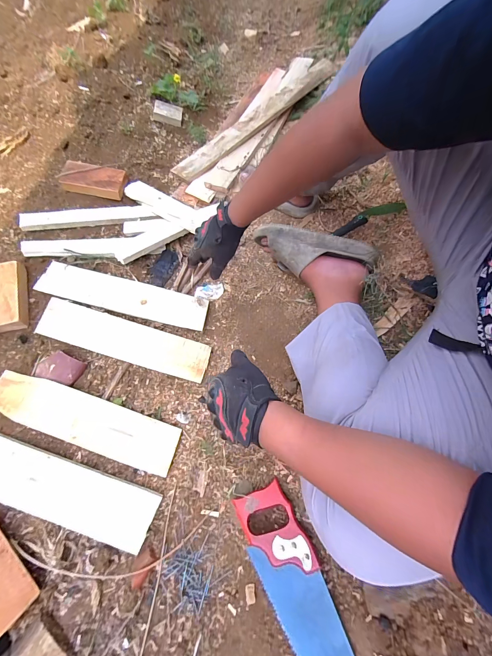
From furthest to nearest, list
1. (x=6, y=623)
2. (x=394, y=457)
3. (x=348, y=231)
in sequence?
(x=348, y=231) > (x=6, y=623) > (x=394, y=457)

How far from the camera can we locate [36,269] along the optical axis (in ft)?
2.40

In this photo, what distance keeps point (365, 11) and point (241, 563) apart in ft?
6.61

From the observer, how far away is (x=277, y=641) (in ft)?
1.53

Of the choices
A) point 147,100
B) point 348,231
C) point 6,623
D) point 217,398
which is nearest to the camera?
point 217,398

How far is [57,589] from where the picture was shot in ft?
1.81

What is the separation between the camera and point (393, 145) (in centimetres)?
29.1

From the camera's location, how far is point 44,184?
2.663 feet

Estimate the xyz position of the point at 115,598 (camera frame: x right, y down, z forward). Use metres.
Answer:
(-0.224, 0.462, 0.548)

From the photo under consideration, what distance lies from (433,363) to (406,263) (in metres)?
0.31

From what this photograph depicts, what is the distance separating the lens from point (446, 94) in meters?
0.23

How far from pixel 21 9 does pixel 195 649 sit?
309.9 cm

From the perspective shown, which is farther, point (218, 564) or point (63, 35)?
point (63, 35)

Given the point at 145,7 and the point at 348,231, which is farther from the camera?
the point at 145,7

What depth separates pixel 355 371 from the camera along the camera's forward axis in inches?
17.45

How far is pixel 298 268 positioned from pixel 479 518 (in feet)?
1.59

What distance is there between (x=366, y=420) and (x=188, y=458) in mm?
376

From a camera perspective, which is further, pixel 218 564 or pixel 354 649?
pixel 218 564

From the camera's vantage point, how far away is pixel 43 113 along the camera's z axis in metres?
0.92

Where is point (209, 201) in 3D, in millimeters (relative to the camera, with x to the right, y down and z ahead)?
(-117, -425, 866)

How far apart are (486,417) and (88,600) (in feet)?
2.34

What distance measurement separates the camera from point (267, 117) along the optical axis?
967 mm

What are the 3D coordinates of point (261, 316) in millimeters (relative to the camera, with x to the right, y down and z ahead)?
(42, -36, 703)
